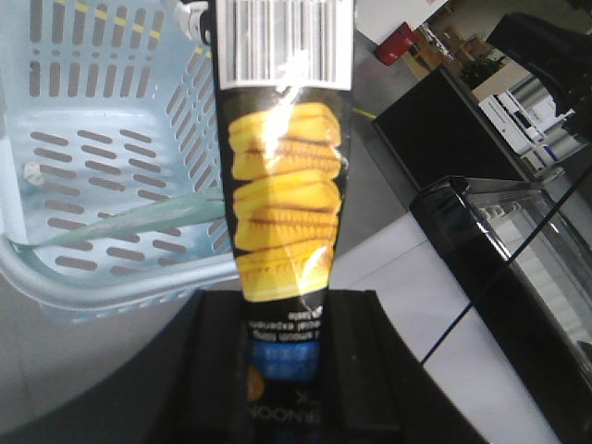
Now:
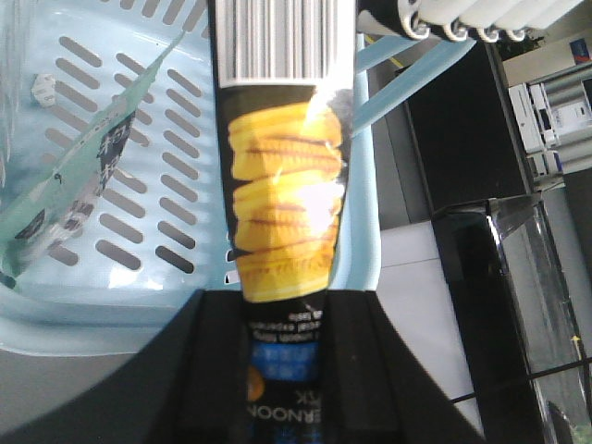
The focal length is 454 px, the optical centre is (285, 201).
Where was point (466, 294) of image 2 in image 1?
[461, 262]
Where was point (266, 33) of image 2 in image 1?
moved
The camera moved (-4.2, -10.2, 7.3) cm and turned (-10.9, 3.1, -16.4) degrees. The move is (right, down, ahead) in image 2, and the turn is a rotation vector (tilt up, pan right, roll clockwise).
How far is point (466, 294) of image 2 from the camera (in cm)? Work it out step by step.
Same point in image 1: (461, 262)
Lens distortion: small
With the camera's turn undone = (461, 262) rotated by (10.9, -3.1, 16.4) degrees = (420, 218)
Disparity in y = 218 - 294 = -76 px
Pixels from centre = 218 - 201 = 17 px
Depth = (focal length · move down - pixels from centre · move ahead) / disparity = (454 · (-10.2) - 17 · 7.3) / (-76) = (-4630.8 - 124.1) / (-76) = -4754.9 / (-76) = 62.6 cm
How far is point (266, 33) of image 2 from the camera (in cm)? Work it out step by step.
Same point in image 1: it moved, so can't triangulate
Depth by eye ≈ 8.2 cm
